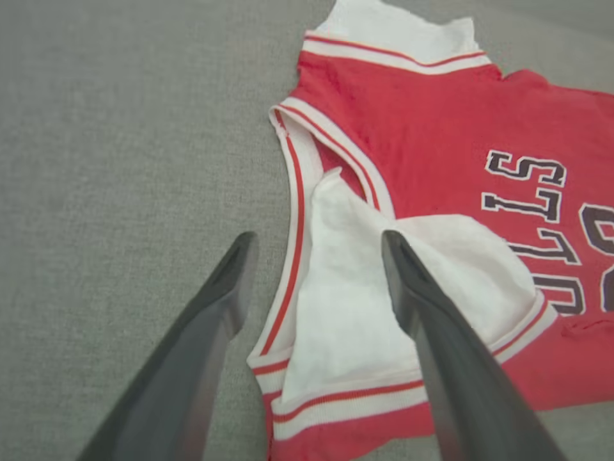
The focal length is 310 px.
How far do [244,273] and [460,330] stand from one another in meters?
0.056

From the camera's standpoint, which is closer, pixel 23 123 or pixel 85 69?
pixel 23 123

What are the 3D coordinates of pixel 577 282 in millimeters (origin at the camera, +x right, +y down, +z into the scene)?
(173, 33, 195)

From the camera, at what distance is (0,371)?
0.136m

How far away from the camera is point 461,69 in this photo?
25.0 cm

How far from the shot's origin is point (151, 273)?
0.160 meters

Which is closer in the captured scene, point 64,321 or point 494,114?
point 64,321

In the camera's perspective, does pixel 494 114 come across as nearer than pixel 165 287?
No

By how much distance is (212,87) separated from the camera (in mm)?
209

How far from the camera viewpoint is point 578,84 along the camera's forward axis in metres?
0.293

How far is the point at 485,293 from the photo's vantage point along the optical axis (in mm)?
167

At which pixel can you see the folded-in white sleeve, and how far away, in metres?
(346, 301), 0.159 metres

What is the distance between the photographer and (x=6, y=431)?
130 mm

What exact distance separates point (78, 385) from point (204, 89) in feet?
0.601

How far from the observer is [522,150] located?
9.12 inches

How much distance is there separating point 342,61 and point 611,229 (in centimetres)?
23.0

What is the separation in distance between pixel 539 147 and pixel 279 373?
25.1 cm

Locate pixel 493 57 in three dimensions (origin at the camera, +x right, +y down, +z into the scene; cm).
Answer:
(17.7, -16.4, 28.4)
